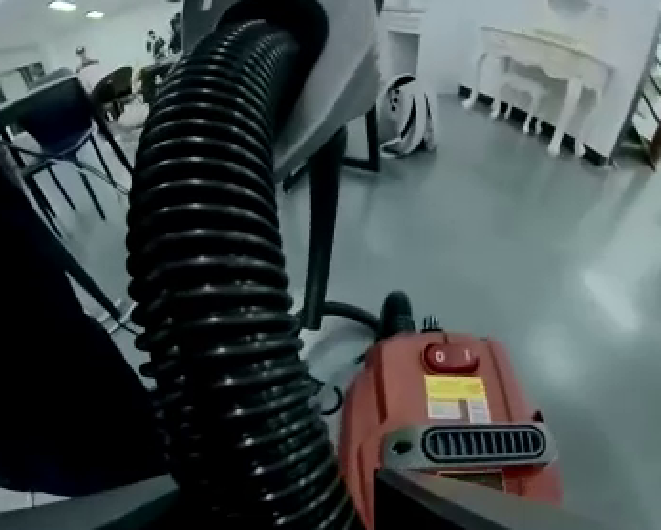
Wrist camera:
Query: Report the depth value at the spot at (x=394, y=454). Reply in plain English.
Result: The spot at (x=394, y=454) lies at roughly 18.4 cm from the camera.
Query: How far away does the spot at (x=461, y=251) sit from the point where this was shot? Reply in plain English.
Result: Looking through the camera, the spot at (x=461, y=251) is about 104.1 cm away.
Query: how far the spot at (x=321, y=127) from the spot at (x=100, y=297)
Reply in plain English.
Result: Going straight from the spot at (x=321, y=127) to the spot at (x=100, y=297) covers 105.8 cm.
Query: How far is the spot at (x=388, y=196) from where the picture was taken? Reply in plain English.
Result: The spot at (x=388, y=196) appears at a camera distance of 131.9 cm.
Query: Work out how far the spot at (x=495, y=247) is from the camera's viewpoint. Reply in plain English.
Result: Judging by eye, the spot at (x=495, y=247) is 105.8 cm from the camera.
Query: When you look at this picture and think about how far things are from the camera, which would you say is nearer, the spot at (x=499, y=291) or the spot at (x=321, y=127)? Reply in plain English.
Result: Of the spot at (x=499, y=291) and the spot at (x=321, y=127), nearest the camera position is the spot at (x=321, y=127).
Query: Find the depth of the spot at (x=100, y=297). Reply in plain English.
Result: Judging by eye, the spot at (x=100, y=297) is 81.7 cm from the camera.
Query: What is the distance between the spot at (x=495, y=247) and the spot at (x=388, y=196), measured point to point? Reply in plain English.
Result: The segment joining the spot at (x=495, y=247) and the spot at (x=388, y=196) has a length of 50.8 cm.
